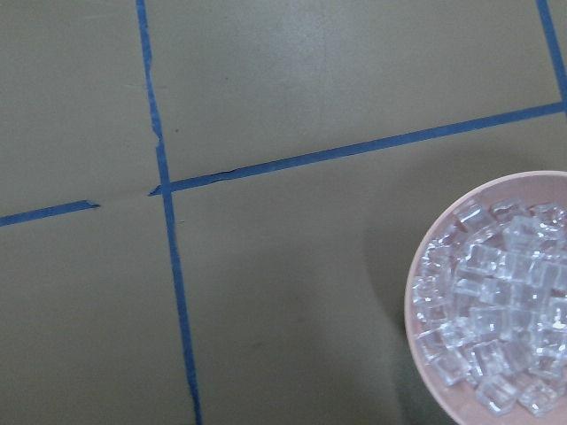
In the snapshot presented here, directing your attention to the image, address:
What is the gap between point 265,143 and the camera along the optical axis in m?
0.417

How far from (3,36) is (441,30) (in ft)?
1.567

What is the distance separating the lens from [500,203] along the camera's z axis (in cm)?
34.5

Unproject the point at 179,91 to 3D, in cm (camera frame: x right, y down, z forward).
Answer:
(-11.1, -12.6, 43.1)

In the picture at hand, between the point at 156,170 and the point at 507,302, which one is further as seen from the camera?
the point at 156,170

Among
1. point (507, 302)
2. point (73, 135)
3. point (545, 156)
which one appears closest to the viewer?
point (507, 302)

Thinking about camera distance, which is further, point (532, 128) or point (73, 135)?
point (73, 135)

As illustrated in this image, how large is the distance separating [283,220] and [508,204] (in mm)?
201

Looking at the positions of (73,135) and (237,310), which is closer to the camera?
(237,310)

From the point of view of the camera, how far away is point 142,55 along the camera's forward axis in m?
0.439

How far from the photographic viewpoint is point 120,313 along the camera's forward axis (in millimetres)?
416

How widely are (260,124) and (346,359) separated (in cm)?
24.7

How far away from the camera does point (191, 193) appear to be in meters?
0.420

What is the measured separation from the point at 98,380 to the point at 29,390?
0.250ft

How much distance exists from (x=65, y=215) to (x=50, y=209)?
0.019m

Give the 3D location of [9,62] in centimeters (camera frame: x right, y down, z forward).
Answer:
(-30.7, -16.6, 45.5)

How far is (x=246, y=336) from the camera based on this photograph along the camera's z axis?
1.318ft

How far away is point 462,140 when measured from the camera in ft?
1.305

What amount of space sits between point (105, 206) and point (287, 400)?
0.268 m

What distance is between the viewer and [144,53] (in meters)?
0.439

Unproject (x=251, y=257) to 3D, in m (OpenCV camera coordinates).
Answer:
(-0.033, 0.046, 0.408)

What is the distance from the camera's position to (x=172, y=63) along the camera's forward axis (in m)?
0.435

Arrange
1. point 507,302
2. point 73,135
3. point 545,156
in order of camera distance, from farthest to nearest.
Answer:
point 73,135 → point 545,156 → point 507,302
